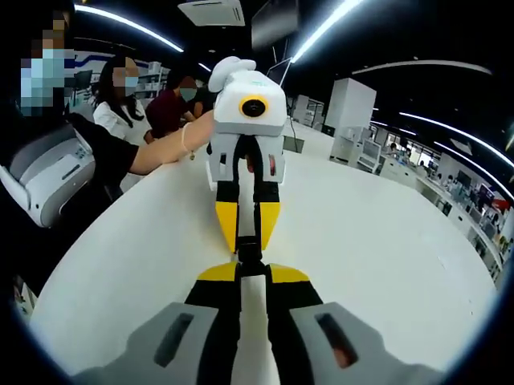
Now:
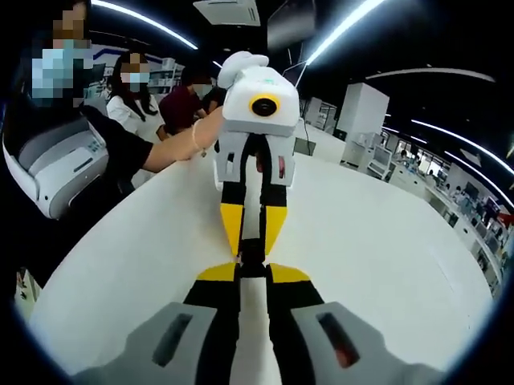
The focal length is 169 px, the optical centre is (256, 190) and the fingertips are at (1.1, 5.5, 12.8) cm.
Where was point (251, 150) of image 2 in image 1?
[242, 150]
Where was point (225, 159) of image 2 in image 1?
[217, 160]
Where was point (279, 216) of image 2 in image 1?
[273, 212]
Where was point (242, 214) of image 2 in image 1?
[237, 212]
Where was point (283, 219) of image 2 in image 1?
[276, 215]
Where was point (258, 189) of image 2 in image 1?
[251, 187]
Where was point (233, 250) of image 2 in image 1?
[230, 248]
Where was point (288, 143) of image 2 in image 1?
[278, 142]
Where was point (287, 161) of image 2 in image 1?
[277, 159]
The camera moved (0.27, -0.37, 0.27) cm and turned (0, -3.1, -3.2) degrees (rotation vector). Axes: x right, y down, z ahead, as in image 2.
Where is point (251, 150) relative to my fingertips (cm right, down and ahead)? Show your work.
In image 1: (242, 150)
Lens distortion: small
Without the rotation = (242, 150) rotated by (0, 3.1, 3.2) degrees = (253, 150)
Parallax in x = 253 - 251 = 2 px, too small to triangulate
Estimated depth ≈ 18.1 cm
Right of the camera = (x - centre x) · depth / focal length = (251 - 256) · 18.1 / 169 = -0.5 cm
Down from the camera = (y - centre y) · depth / focal length = (150 - 190) · 18.1 / 169 = -4.3 cm
From the fingertips = (right, down, depth) - fingertips = (-0.5, -4.3, 18.1) - (1.1, 5.5, 12.8) = (-1.6, -9.8, 5.3) cm
If I closed now, would that point be between the fingertips? no
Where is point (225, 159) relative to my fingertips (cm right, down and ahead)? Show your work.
In image 1: (217, 160)
Lens distortion: small
Without the rotation = (217, 160) rotated by (0, 3.1, 3.2) degrees = (228, 158)
Parallax in x = 228 - 225 = 3 px, too small to triangulate
Estimated depth ≈ 15.4 cm
Right of the camera = (x - centre x) · depth / focal length = (225 - 256) · 15.4 / 169 = -2.8 cm
Down from the camera = (y - centre y) · depth / focal length = (159 - 190) · 15.4 / 169 = -2.8 cm
From the fingertips = (right, down, depth) - fingertips = (-2.8, -2.8, 15.4) - (1.1, 5.5, 12.8) = (-3.9, -8.3, 2.6) cm
If I closed now, would that point be between the fingertips? no
